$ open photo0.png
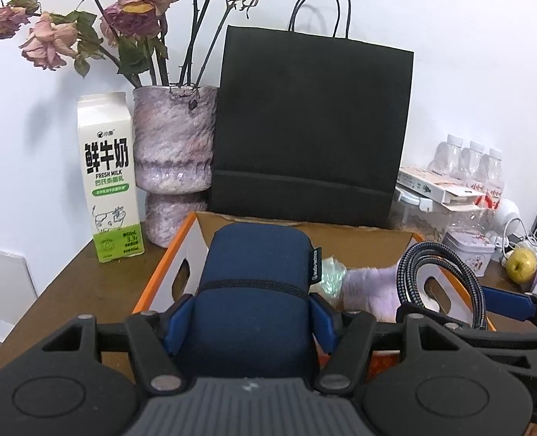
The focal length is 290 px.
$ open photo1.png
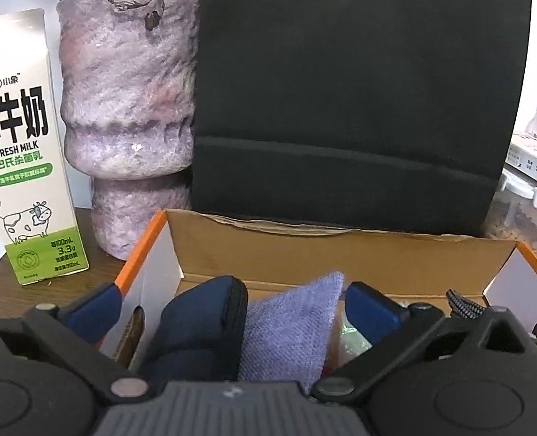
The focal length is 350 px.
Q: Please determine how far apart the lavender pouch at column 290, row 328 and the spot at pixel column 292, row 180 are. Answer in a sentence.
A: From the lavender pouch at column 290, row 328 to the spot at pixel column 292, row 180 it is 11.6 centimetres.
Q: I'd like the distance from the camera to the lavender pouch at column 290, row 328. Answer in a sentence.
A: As far as I can tell, the lavender pouch at column 290, row 328 is 20.2 centimetres from the camera.
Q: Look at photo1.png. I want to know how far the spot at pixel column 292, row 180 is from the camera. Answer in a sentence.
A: The distance between the lens and the spot at pixel column 292, row 180 is 26.9 centimetres.
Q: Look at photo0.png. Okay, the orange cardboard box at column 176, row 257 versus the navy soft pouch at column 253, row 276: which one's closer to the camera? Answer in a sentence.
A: Between the orange cardboard box at column 176, row 257 and the navy soft pouch at column 253, row 276, the one closer to the camera is the navy soft pouch.
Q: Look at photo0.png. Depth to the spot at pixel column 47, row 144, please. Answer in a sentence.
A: The spot at pixel column 47, row 144 is at a depth of 45.9 centimetres.
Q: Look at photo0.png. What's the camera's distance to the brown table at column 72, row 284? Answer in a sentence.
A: The brown table at column 72, row 284 appears at a camera distance of 31.1 centimetres.
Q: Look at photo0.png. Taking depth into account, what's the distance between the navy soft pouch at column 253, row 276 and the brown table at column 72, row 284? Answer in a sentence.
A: Taking depth into account, the navy soft pouch at column 253, row 276 and the brown table at column 72, row 284 are 30.7 centimetres apart.
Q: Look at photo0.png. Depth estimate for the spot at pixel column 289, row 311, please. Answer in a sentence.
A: The depth at the spot at pixel column 289, row 311 is 13.0 centimetres.
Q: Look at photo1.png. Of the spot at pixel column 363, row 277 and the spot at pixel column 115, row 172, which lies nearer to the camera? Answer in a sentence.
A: Of the spot at pixel column 363, row 277 and the spot at pixel column 115, row 172, the lower depth value goes to the spot at pixel column 115, row 172.
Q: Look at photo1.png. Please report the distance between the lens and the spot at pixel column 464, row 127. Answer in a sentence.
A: The depth of the spot at pixel column 464, row 127 is 23.4 centimetres.
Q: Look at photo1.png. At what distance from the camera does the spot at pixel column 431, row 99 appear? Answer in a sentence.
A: The range from the camera to the spot at pixel column 431, row 99 is 23.0 centimetres.
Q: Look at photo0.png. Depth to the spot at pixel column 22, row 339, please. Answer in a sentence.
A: The spot at pixel column 22, row 339 lies at roughly 20.7 centimetres from the camera.
